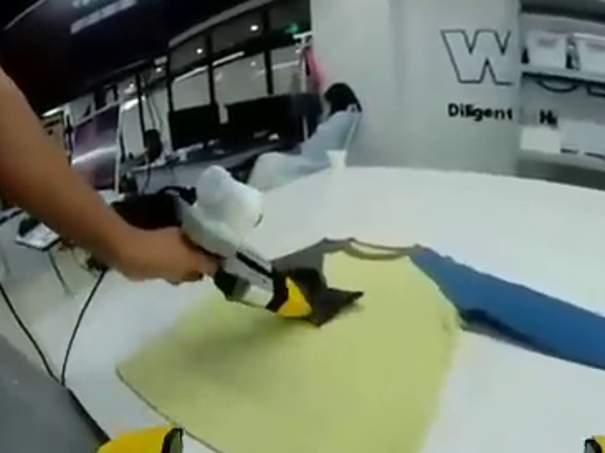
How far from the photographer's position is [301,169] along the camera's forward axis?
2.270 m

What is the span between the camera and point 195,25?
13.479 feet

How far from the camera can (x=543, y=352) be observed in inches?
11.22

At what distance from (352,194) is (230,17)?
13.192 ft

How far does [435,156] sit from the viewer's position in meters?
2.687

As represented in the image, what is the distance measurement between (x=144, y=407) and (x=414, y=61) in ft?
9.493

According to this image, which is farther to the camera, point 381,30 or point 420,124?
point 420,124

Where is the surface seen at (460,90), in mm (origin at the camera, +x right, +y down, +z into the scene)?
(1168, -1118, 2405)

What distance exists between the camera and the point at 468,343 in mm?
328

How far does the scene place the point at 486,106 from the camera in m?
2.328

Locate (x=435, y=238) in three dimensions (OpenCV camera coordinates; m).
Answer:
(0.238, 0.019, 0.597)

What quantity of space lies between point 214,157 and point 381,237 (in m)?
2.036

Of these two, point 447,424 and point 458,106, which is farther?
point 458,106

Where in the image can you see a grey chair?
[10, 443]

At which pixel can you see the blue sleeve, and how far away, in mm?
[556,323], 316 mm

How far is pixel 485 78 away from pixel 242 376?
273.4 cm

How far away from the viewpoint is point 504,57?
6.936 ft

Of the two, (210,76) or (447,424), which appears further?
(210,76)

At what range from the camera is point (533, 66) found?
61.97 inches
